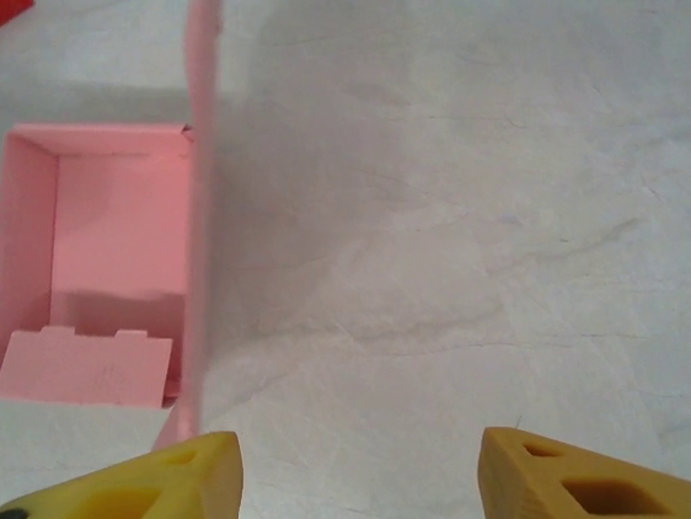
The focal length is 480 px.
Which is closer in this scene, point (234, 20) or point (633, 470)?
point (633, 470)

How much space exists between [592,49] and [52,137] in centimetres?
33.1

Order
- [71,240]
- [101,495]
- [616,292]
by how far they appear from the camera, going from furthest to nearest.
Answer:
[71,240] > [616,292] > [101,495]

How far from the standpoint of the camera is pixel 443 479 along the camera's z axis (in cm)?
28.7

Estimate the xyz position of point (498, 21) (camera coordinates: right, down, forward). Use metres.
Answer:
(0.096, -0.149, 0.304)

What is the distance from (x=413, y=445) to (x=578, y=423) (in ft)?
0.326

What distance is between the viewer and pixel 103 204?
12.46 inches

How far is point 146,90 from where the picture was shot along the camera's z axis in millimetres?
320

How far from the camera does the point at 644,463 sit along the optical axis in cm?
27.8

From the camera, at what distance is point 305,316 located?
30.1cm

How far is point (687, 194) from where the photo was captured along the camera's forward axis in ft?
0.943

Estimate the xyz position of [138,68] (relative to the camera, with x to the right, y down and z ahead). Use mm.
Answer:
(-136, -126, 322)

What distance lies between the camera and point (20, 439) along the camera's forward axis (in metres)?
0.310

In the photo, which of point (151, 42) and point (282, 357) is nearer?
point (282, 357)

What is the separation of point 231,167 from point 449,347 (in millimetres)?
177

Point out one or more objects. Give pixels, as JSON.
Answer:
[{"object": "lid", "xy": [197, 223]}]

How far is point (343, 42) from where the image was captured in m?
0.311

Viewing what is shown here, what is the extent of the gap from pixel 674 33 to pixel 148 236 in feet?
1.153
